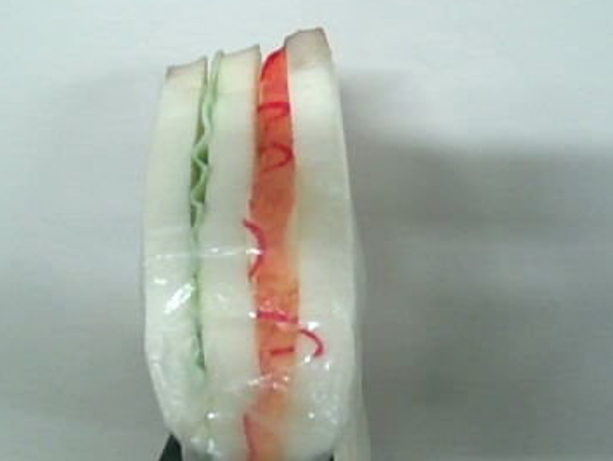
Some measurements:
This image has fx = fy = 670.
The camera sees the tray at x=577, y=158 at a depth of 25 cm.
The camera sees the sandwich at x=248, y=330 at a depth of 14 cm.
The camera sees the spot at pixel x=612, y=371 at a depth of 27 cm.
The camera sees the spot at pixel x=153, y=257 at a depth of 15 cm.
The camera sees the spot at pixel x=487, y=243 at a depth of 26 cm.
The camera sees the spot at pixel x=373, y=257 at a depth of 26 cm.
